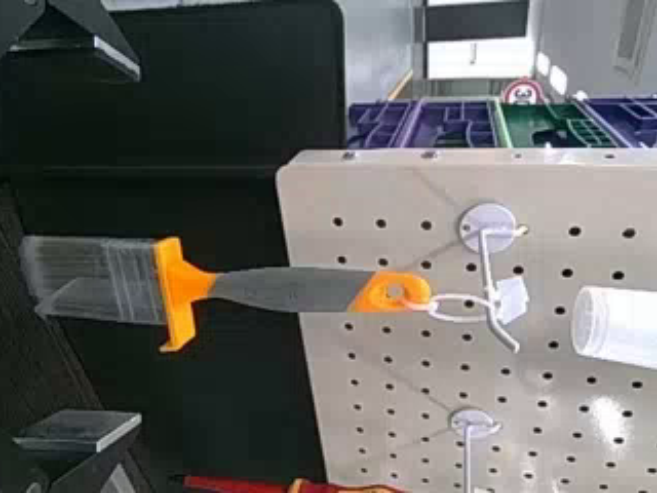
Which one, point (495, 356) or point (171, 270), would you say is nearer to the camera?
point (171, 270)

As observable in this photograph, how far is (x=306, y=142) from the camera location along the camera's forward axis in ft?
1.02

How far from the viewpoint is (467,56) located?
1.88m

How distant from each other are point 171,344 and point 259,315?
128 millimetres

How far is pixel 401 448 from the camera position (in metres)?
0.39

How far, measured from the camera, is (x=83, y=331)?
454 mm

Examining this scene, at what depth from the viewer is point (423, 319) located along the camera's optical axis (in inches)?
12.31

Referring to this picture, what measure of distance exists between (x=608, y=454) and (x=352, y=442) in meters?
0.21

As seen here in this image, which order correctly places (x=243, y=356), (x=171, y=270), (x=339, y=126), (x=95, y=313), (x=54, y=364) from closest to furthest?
(x=171, y=270) → (x=95, y=313) → (x=339, y=126) → (x=243, y=356) → (x=54, y=364)

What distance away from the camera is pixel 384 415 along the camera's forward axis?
0.37 metres

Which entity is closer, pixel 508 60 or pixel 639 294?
pixel 639 294

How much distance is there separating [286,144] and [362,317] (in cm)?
13.6

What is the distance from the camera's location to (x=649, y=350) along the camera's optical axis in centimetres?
16.6

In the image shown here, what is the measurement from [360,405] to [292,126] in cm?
23.3

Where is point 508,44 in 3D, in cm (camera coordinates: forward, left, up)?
(179.7, -74.4, 83.9)

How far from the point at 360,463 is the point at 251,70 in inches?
13.77

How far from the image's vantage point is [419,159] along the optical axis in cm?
26.6

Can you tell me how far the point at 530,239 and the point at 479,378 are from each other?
0.12 metres

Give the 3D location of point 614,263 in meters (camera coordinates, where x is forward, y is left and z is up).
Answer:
(0.254, -0.171, -0.010)

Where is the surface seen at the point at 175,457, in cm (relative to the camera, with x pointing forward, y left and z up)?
(53.0, 17.8, -24.8)

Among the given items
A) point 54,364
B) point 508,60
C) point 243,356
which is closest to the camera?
point 243,356

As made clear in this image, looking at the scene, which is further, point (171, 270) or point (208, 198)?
point (208, 198)

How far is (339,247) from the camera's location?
11.95 inches
